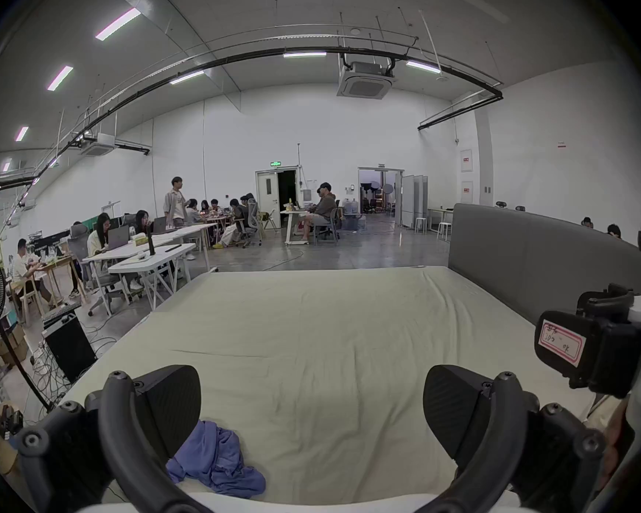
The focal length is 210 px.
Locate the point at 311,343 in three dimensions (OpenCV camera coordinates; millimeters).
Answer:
(-30, 320, 728)

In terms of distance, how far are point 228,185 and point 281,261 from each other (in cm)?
481.1

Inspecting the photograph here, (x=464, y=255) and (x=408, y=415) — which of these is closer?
(x=408, y=415)

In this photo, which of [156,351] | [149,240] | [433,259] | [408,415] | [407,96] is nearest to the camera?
[408,415]

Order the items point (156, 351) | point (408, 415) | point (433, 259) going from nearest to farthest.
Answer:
point (408, 415) → point (156, 351) → point (433, 259)

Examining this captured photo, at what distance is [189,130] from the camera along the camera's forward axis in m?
5.92

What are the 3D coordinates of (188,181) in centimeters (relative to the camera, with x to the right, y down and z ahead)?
(-486.7, -283.9, 648.0)

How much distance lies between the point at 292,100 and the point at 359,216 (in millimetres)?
4702

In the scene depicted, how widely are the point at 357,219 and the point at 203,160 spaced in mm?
5824

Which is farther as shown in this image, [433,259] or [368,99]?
[368,99]

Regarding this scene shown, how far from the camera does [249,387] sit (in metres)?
0.52

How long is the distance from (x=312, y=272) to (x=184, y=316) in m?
0.89

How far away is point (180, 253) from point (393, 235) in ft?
18.12

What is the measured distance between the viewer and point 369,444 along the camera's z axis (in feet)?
1.12

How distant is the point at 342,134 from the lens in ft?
20.99

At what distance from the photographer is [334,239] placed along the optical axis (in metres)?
4.77

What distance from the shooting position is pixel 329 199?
4.23 meters

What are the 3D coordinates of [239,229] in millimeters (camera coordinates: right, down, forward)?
(-1887, -654, 4635)

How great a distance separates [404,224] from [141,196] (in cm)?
1046.7

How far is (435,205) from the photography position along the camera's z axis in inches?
279.05

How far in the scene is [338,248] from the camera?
14.266 ft

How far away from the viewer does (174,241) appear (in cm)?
197.4

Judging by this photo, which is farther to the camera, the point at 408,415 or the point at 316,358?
the point at 316,358
